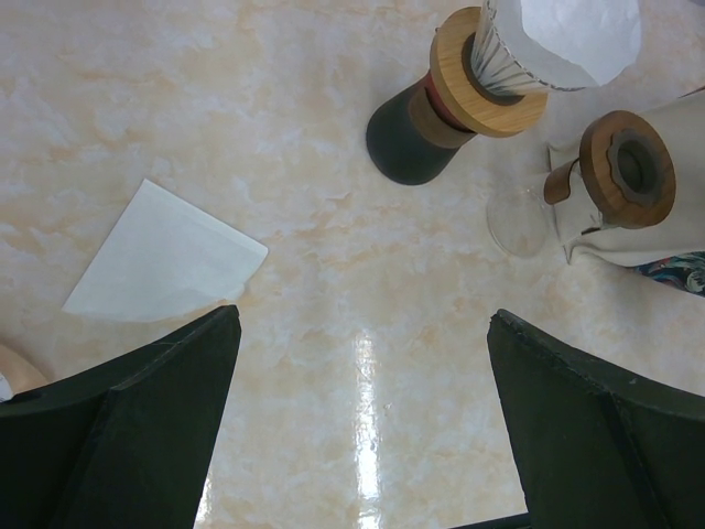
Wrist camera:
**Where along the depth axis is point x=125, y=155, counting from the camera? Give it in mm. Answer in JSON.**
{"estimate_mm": 350}

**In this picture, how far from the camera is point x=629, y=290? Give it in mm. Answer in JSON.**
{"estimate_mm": 528}

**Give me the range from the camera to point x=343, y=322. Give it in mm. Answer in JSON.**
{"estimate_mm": 391}

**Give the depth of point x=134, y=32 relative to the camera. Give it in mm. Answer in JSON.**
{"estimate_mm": 370}

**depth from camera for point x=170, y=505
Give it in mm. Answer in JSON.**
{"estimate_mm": 99}

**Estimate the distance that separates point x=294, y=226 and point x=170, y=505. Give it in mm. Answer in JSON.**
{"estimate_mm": 306}

